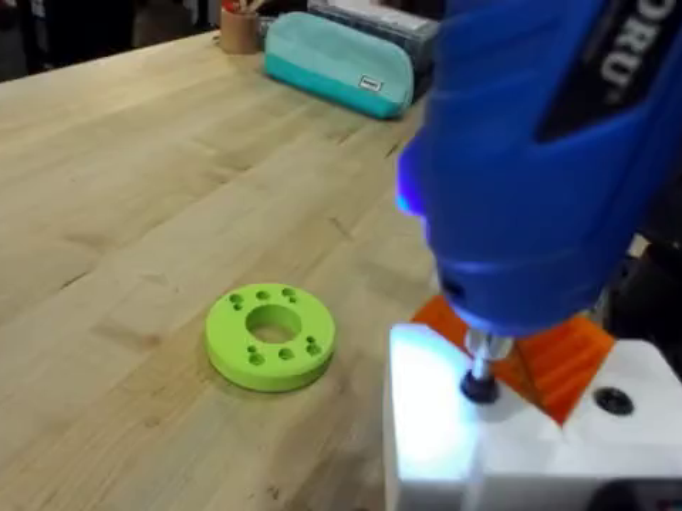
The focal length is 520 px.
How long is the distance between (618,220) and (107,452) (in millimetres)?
287

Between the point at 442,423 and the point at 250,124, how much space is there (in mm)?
563

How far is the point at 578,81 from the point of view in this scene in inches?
2.56

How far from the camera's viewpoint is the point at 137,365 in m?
0.33

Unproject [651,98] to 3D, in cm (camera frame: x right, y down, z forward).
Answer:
(4.1, -2.1, 6.7)

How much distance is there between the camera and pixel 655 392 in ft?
0.32

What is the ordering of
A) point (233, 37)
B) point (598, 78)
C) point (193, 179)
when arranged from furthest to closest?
1. point (233, 37)
2. point (193, 179)
3. point (598, 78)

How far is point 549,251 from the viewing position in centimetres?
8.1

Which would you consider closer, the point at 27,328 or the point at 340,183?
the point at 27,328

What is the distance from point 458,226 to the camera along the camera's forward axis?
0.282 feet

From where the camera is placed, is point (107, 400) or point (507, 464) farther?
point (107, 400)

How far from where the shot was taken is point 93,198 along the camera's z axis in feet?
1.48

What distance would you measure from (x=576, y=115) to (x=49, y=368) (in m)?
0.33

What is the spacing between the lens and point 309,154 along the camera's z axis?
57.9 cm

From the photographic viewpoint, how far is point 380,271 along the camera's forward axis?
0.44 m

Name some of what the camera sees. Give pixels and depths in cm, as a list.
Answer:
- white holder (539, 440): 8.5 cm

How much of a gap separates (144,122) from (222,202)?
0.17 m

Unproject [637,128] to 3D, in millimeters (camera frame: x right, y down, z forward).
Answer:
(40, -17, 68)
